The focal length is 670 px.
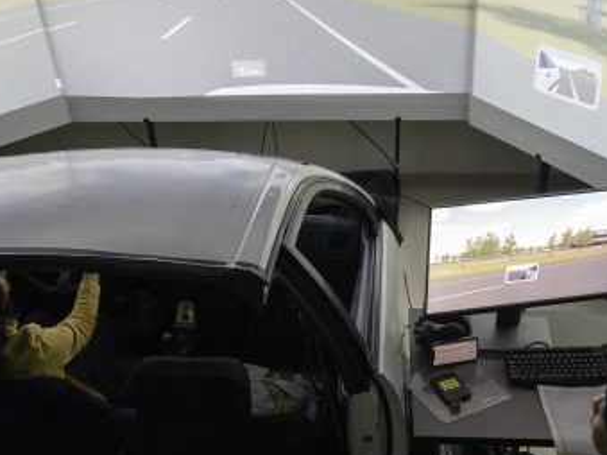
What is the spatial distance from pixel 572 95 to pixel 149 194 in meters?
2.32

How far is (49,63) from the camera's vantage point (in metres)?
4.35

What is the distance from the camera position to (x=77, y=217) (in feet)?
5.64

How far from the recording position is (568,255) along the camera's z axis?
1901 mm

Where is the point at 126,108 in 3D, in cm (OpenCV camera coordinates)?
(-109, -70, 438)

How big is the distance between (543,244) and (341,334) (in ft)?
2.17

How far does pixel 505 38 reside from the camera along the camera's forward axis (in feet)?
11.9

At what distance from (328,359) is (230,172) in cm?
64

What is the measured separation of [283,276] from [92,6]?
311 cm

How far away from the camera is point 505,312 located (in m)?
1.97

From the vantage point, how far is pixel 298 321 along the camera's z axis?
2.28 meters

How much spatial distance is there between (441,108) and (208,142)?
1719 millimetres

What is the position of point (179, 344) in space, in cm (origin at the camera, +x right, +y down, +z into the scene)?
(-43, 43, 236)

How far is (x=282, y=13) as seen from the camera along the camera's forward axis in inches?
159

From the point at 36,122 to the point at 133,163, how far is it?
8.33 feet

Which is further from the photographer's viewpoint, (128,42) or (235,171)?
(128,42)

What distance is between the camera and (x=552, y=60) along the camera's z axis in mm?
3361

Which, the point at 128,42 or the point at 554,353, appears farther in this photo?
the point at 128,42

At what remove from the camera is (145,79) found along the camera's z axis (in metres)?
4.31

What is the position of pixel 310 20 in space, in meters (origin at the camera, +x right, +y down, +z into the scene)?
(0.06, -1.13, 4.03)
